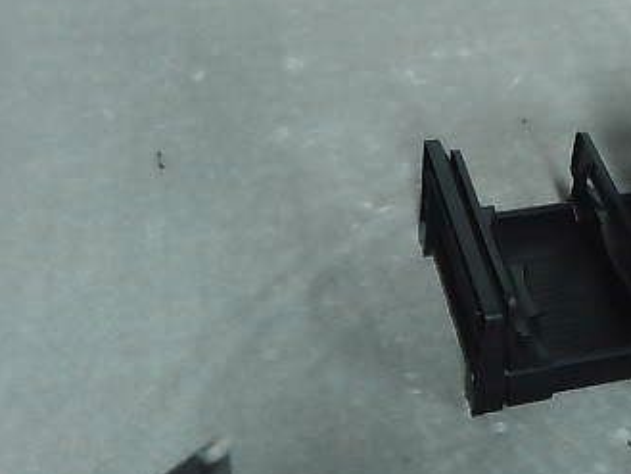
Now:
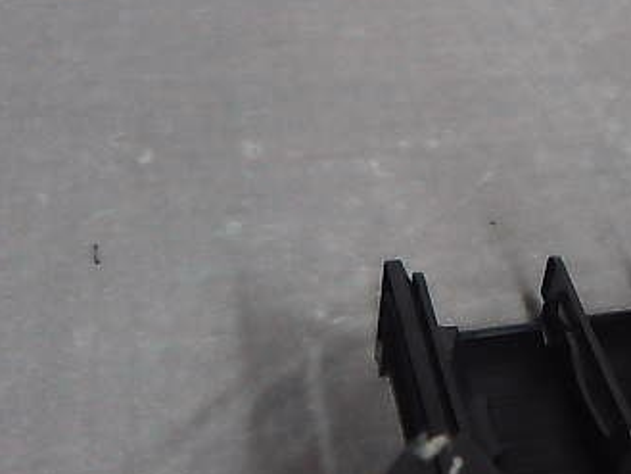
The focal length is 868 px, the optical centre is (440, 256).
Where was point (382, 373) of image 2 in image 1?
[426, 252]
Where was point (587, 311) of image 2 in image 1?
[618, 189]
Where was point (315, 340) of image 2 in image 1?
[363, 227]
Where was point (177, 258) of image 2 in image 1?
[233, 161]
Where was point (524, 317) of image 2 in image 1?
[556, 199]
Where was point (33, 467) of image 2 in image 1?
[119, 338]
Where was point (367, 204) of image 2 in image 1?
[405, 108]
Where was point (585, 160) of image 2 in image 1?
[611, 61]
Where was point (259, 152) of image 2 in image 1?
[302, 67]
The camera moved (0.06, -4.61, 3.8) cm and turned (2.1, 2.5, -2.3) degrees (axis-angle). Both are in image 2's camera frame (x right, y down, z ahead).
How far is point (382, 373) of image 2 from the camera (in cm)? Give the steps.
Same point in image 1: (426, 252)
Lens distortion: small
Corrected for the turn = (426, 252) rotated by (-2.1, -2.5, 2.3) degrees = (388, 283)
Disparity in y = 283 - 373 = -90 px
Pixels from centre = 283 - 256 = 27 px
Depth = (focal length · move down - pixels from centre · move ahead) / disparity = (868 · (-4.61) - 27 · 3.8) / (-90) = (-4001.48 - 102.6) / (-90) = -4104.08 / (-90) = 45.6 cm
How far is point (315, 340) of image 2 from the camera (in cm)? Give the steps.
Same point in image 1: (363, 227)
Lens distortion: small
Corrected for the turn = (363, 227) rotated by (-2.1, -2.5, 2.3) degrees = (325, 255)
Disparity in y = 255 - 340 = -85 px
Pixels from centre = 255 - 256 = -1 px
Depth = (focal length · move down - pixels from centre · move ahead) / disparity = (868 · (-4.61) - (-1) · 3.8) / (-85) = (-4001.48 - (-3.8)) / (-85) = -3997.68 / (-85) = 47.0 cm
